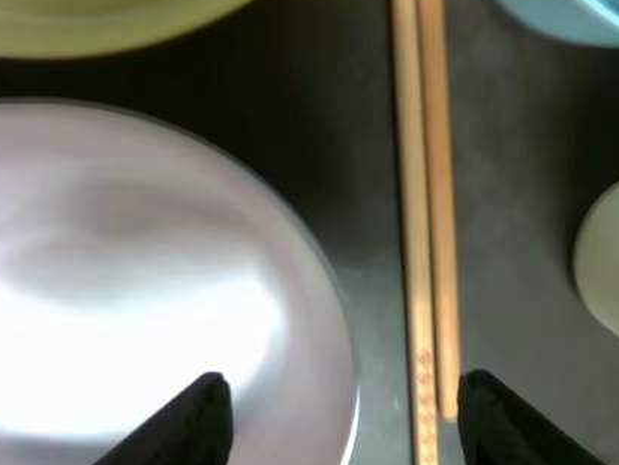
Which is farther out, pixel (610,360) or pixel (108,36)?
pixel (610,360)

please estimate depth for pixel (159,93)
5.5 inches

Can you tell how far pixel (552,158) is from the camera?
6.2 inches

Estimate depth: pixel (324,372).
5.1 inches

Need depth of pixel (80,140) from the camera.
4.6 inches

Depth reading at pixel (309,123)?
5.7 inches

